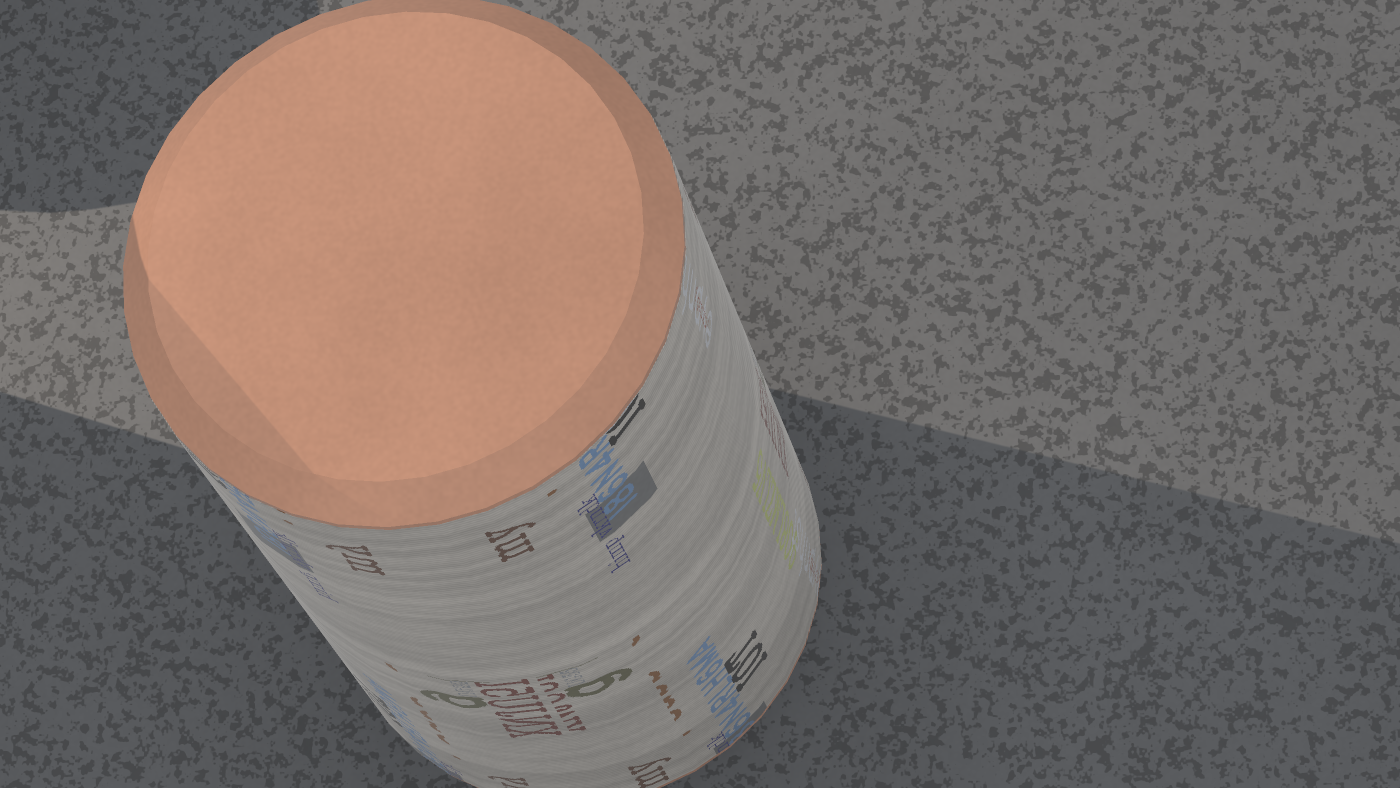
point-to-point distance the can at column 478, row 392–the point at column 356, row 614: 4.9 cm
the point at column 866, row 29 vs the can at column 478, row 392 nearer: the can at column 478, row 392
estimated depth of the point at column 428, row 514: 57.4 cm
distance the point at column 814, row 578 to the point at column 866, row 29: 8.5 cm
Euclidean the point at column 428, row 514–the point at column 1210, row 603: 14.6 cm
